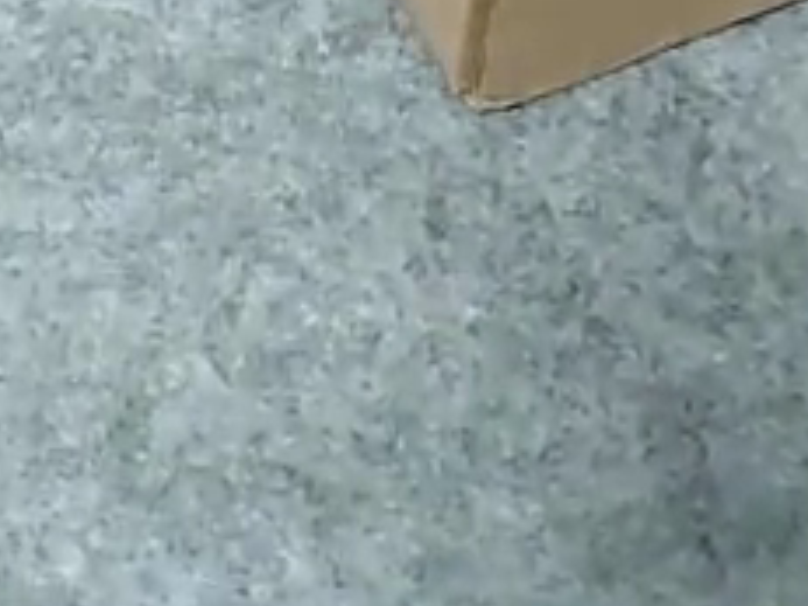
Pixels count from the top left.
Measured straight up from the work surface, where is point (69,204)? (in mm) About 0 mm.
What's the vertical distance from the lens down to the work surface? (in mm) About 164 mm.
